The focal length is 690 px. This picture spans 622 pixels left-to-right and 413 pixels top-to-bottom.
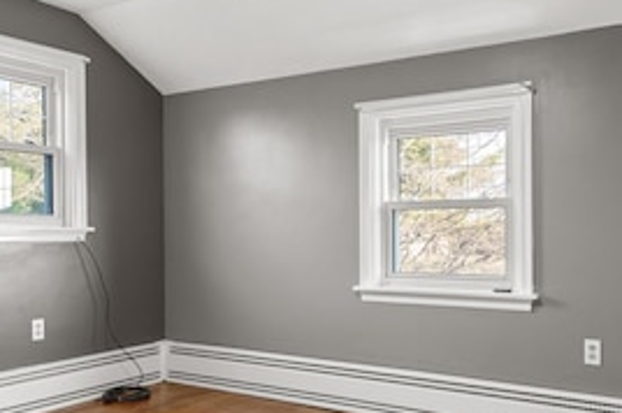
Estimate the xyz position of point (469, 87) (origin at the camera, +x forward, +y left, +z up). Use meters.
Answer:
(3.94, -0.92, 0.68)

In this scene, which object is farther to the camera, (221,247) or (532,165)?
(221,247)

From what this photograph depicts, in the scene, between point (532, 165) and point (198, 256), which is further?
point (198, 256)

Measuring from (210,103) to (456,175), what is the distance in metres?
1.93

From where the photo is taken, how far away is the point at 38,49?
4380 mm

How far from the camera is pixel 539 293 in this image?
366 centimetres

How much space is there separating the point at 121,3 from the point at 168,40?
37cm

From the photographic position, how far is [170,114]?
17.2 feet

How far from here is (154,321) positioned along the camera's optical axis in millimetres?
5110

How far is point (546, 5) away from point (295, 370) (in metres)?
2.70

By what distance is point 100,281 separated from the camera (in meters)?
4.75

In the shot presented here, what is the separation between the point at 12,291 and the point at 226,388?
5.15 feet

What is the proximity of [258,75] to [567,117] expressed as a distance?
2.11 metres

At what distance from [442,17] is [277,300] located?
2129mm

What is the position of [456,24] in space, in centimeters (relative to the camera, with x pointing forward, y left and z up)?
(380, -81, 100)

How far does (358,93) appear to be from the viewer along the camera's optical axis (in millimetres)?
4372

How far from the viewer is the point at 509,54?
3812mm

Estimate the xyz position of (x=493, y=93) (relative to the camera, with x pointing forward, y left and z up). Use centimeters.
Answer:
(382, -102, 62)

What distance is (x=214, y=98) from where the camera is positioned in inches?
198

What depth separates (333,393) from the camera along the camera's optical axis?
4.36 meters
